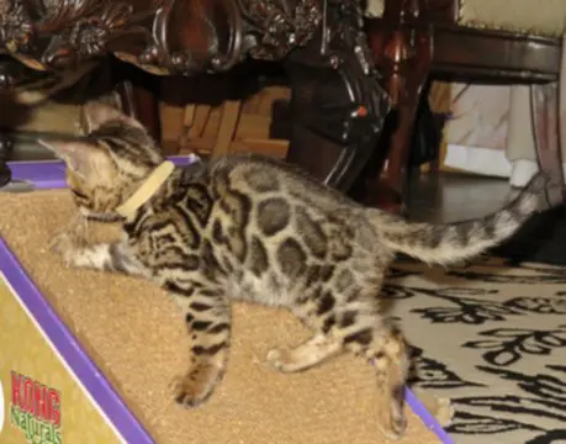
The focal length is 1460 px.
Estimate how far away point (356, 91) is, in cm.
158.1
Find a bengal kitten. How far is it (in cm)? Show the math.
Position in the image: (257, 250)
Edge pixels: (42, 143), (482, 250)
Apparent size = √((482 - 42)² + (250 - 143)²) = 453 px
Physical size ≈ 39.0 cm
Depth = focal length × physical size / apparent size = 1460 × 39.0 / 453 = 125.7 cm
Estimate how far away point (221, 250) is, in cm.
125.6
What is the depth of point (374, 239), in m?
1.275
